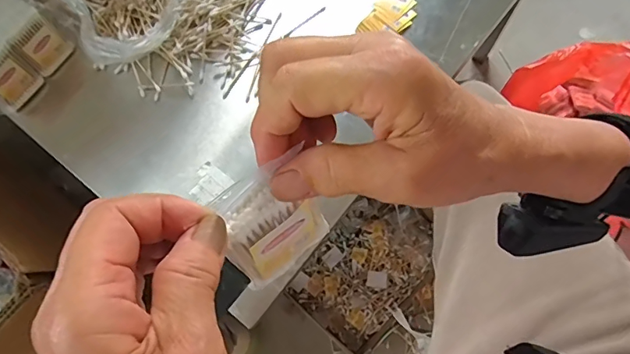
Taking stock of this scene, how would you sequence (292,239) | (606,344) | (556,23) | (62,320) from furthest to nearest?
(556,23) → (606,344) → (292,239) → (62,320)

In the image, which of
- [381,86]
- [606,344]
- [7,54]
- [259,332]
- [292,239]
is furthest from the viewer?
[259,332]

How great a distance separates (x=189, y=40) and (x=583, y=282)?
50.9 cm

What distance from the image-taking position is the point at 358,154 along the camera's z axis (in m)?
0.20

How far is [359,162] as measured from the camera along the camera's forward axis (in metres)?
0.20

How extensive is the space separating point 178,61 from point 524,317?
48.0cm

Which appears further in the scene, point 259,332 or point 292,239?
point 259,332

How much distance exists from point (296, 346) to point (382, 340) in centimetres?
17.0

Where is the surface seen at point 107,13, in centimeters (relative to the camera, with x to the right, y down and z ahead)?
(-26.5, -20.8, 59.2)

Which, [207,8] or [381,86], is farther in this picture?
[207,8]

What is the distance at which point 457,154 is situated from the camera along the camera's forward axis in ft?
0.64

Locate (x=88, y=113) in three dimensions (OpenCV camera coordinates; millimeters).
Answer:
(-279, -78, 571)

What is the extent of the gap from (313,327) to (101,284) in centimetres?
80.0

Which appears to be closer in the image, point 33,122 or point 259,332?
point 33,122

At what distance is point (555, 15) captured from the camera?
1115 millimetres

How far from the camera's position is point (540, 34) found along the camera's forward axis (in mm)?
1165

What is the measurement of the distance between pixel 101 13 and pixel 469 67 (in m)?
0.82

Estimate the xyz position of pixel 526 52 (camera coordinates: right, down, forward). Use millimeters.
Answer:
(553, -325, 1213)

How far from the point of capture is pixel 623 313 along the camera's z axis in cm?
40.7

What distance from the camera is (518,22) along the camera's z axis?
1.17 m

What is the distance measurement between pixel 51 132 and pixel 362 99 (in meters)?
0.51

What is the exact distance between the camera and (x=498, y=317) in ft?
1.42

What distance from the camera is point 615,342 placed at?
401 millimetres
